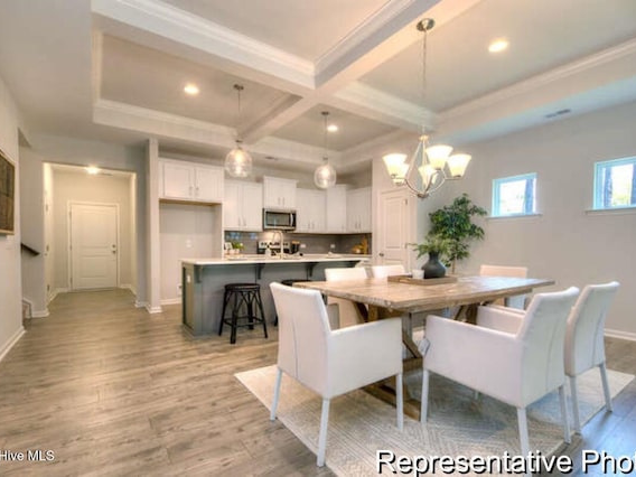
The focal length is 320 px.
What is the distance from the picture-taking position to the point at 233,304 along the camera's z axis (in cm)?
403

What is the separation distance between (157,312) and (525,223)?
5.70 m

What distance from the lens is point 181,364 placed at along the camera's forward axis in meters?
2.94

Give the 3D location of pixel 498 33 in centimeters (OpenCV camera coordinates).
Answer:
(163, -185, 292)

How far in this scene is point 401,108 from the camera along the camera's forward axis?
4421mm

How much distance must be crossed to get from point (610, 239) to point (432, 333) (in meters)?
3.43

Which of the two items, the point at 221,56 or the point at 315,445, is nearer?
the point at 315,445

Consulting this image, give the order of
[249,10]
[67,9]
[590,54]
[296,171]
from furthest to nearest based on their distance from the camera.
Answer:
[296,171]
[590,54]
[249,10]
[67,9]

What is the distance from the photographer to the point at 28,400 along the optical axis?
223 centimetres

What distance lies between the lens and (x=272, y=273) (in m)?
4.47

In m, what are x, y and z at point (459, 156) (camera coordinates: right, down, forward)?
(1.24, -0.72, 2.83)

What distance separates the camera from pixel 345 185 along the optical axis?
7.27m

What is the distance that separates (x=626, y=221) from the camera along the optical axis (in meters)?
3.80

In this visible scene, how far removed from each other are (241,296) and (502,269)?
307 cm

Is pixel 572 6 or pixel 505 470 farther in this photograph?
pixel 572 6

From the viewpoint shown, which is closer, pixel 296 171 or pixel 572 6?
pixel 572 6

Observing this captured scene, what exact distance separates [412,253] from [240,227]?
3.14 metres

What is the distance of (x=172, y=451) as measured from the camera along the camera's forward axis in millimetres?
1724

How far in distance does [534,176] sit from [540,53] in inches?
72.1

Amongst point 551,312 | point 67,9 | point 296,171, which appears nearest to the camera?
point 551,312

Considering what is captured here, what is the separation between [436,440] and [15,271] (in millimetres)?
4620

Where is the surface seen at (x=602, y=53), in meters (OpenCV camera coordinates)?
(2.82, -1.84, 3.24)

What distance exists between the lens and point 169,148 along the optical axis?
5350mm
